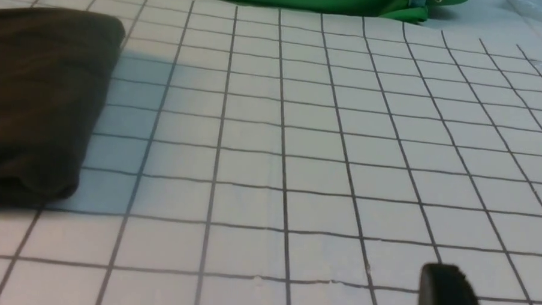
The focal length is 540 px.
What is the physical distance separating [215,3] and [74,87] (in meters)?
0.287

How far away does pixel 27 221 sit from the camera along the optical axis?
12.78 inches

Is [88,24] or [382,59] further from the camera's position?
[382,59]

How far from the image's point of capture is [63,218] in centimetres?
32.9

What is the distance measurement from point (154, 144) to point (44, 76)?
3.27 inches

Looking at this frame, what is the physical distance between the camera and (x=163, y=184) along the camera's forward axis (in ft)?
1.199

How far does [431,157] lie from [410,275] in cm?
13.6

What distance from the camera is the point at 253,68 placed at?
0.509m

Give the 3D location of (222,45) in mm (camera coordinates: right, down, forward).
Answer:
(-48, -105, 540)

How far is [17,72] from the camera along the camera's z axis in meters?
0.373

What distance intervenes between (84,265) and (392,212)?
197mm

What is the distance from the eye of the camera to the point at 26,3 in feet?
1.800

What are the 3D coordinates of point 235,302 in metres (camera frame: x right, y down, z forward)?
(-0.019, 0.081, 0.294)

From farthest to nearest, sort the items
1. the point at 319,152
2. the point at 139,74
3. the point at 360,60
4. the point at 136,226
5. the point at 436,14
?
the point at 436,14 > the point at 360,60 > the point at 139,74 > the point at 319,152 > the point at 136,226

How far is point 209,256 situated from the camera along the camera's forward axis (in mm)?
318

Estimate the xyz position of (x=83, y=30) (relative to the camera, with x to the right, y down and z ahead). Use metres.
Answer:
(-0.141, -0.092, 0.426)

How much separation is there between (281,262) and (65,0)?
39.2 cm

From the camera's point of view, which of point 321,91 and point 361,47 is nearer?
point 321,91

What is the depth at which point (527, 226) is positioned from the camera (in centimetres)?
37.4

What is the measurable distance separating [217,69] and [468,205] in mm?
250

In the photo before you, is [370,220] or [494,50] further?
[494,50]

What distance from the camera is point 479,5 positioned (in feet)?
2.451

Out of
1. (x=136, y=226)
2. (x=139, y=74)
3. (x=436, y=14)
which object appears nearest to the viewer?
(x=136, y=226)
